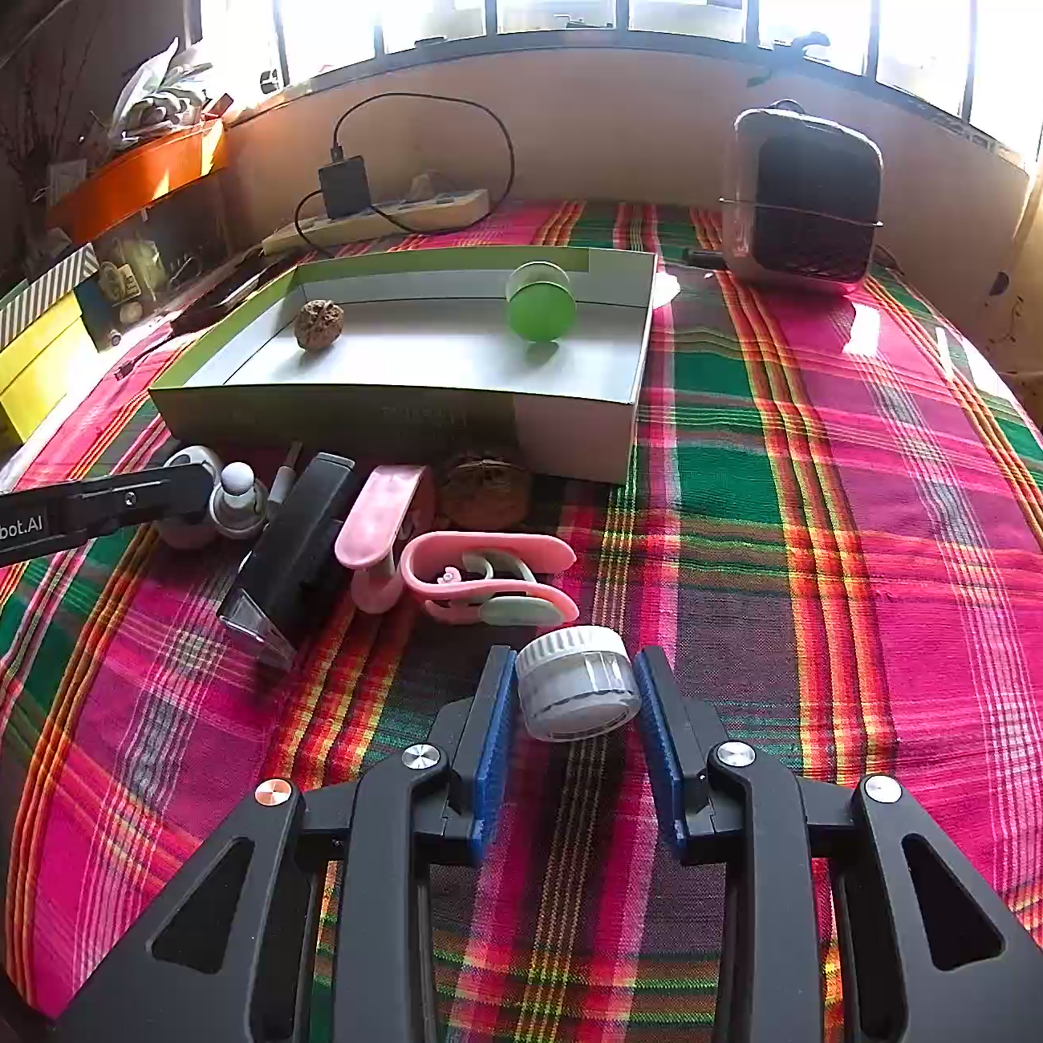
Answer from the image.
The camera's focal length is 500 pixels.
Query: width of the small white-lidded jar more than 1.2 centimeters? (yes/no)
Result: Yes.
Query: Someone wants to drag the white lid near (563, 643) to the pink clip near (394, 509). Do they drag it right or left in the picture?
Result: Left.
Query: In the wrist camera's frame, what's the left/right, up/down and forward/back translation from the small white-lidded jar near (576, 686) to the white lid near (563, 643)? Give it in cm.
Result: Left: 0.3 centimeters / up: 0.8 centimeters / forward: 0.6 centimeters.
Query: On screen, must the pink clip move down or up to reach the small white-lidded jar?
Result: Down.
